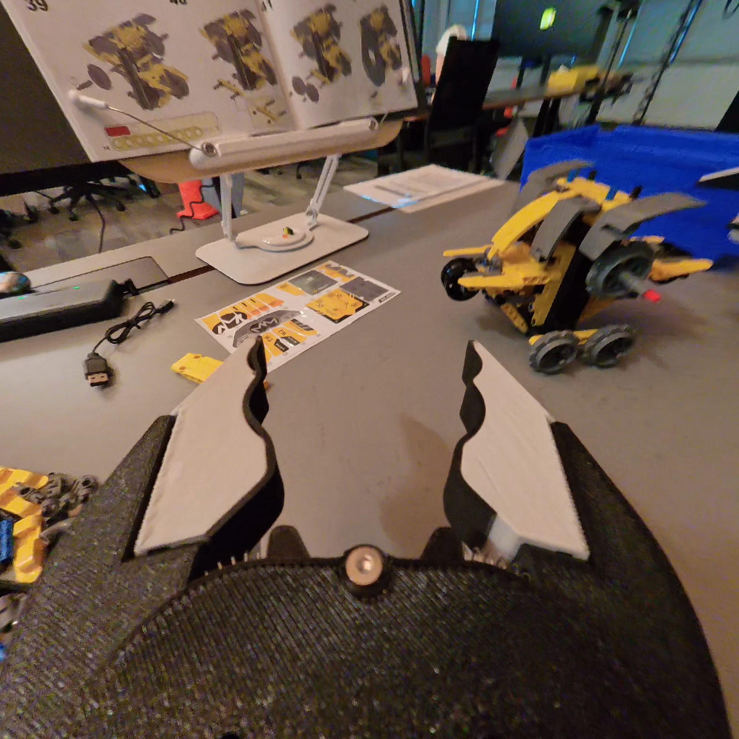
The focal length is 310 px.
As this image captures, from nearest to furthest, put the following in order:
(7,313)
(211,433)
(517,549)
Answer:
1. (517,549)
2. (211,433)
3. (7,313)

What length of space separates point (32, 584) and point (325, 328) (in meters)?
0.256

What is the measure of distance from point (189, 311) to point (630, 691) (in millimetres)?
404

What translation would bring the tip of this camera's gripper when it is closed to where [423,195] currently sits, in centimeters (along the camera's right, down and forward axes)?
(10.8, -33.5, 47.0)

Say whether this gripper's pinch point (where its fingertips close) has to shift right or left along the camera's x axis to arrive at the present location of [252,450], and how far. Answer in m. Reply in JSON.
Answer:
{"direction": "left", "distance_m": 0.029}

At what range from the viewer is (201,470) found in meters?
0.073

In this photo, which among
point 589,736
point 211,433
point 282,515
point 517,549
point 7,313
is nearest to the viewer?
point 589,736

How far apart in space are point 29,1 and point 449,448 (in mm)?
432

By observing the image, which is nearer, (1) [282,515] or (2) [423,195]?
(1) [282,515]

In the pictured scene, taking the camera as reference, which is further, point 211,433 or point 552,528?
point 211,433

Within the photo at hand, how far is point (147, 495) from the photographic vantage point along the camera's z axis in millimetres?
67

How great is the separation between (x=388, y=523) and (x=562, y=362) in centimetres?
18.0

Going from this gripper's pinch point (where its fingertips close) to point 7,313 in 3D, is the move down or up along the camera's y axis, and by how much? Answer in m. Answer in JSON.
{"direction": "up", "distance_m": 0.043}

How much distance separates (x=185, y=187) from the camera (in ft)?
8.524

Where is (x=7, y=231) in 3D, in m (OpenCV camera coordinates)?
(-3.016, -1.153, 2.583)

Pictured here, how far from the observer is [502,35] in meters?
4.606

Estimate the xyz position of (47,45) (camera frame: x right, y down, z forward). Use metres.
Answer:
(-0.236, -0.238, 0.228)

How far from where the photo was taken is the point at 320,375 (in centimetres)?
27.0

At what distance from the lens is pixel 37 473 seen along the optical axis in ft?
0.688

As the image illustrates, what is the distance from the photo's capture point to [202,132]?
0.929ft

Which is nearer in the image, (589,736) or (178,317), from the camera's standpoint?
(589,736)

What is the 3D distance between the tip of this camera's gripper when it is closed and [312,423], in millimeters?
107

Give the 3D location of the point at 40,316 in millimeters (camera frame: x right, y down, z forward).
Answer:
(-334, -54, 314)

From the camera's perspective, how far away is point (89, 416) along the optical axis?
0.244 m

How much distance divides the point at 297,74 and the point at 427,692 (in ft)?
1.438

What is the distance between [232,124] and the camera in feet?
0.958

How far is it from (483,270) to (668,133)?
0.500m
